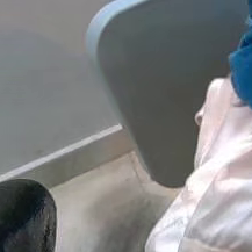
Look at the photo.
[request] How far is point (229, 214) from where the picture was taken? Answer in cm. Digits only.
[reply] 21.2
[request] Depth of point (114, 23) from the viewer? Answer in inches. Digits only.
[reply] 15.3
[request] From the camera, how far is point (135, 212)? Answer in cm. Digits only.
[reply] 107.0
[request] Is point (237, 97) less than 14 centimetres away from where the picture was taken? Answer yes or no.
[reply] No
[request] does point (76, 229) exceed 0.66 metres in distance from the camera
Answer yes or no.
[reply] Yes
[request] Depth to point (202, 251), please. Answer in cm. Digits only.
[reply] 22.2
